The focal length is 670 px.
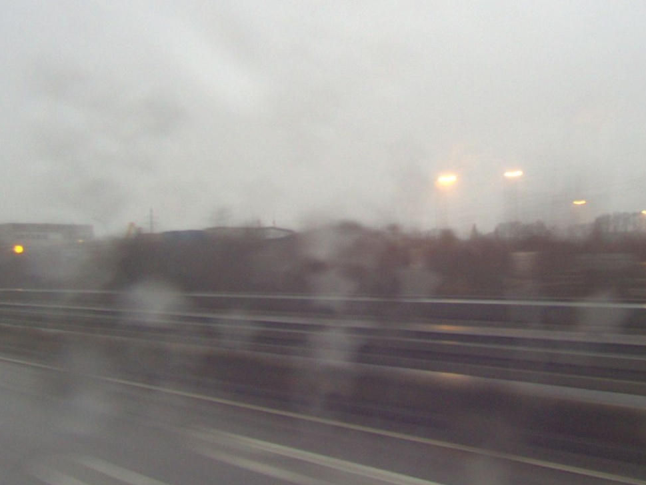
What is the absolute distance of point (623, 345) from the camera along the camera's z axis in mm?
6218

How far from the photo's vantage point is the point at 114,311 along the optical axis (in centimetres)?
1219

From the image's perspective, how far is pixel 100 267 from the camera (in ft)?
155

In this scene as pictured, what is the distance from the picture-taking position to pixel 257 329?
8896 millimetres

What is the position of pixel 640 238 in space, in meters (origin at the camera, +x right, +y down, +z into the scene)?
(9.97, -0.13, 20.17)

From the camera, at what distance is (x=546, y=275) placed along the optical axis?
21.3 m

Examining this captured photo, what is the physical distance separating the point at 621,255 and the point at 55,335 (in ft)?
53.4

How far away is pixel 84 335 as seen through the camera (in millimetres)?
12968

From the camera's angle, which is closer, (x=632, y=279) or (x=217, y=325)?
(x=217, y=325)

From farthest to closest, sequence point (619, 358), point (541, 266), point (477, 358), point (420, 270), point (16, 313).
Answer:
point (420, 270) > point (541, 266) > point (16, 313) > point (477, 358) > point (619, 358)

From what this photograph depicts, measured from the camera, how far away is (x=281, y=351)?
8.55 meters

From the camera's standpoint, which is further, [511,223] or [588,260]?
[511,223]

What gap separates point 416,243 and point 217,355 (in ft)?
65.5

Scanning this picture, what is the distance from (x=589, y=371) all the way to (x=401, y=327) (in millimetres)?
2663

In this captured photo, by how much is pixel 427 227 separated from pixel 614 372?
24.1 metres

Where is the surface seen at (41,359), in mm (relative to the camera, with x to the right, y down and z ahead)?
(-5140, 2095, 12606)

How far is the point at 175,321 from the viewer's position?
1180 centimetres

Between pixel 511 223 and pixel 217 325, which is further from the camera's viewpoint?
pixel 511 223

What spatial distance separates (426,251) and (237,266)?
14.2 m

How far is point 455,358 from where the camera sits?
670 cm

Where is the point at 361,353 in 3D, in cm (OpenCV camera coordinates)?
(44, 124, 759)

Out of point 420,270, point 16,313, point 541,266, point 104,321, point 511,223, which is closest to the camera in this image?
point 104,321

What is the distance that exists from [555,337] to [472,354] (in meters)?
0.84
